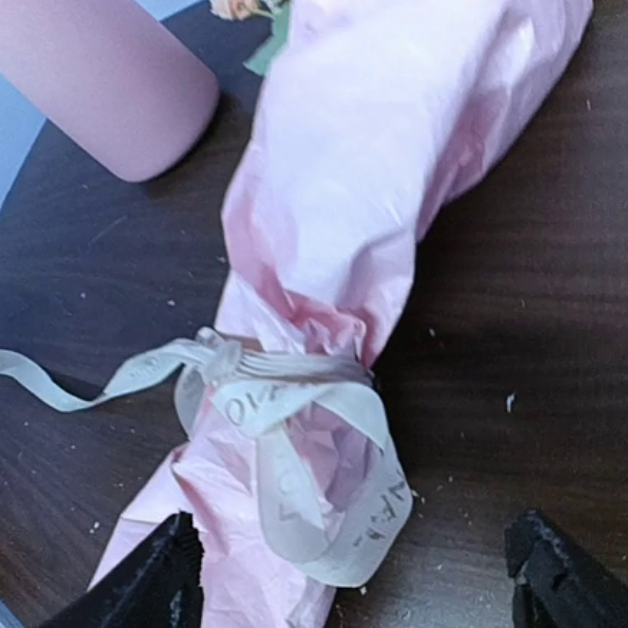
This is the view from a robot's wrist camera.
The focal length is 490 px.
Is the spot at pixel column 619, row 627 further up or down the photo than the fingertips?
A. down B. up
A. down
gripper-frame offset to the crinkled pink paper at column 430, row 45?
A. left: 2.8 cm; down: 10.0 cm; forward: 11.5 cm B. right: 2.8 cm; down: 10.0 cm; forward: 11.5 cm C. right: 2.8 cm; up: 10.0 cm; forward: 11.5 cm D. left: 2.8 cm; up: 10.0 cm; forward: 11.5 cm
C. right: 2.8 cm; up: 10.0 cm; forward: 11.5 cm
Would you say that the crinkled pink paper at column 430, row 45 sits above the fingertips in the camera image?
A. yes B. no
A. yes
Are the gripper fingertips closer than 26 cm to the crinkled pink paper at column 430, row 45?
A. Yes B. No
A. Yes
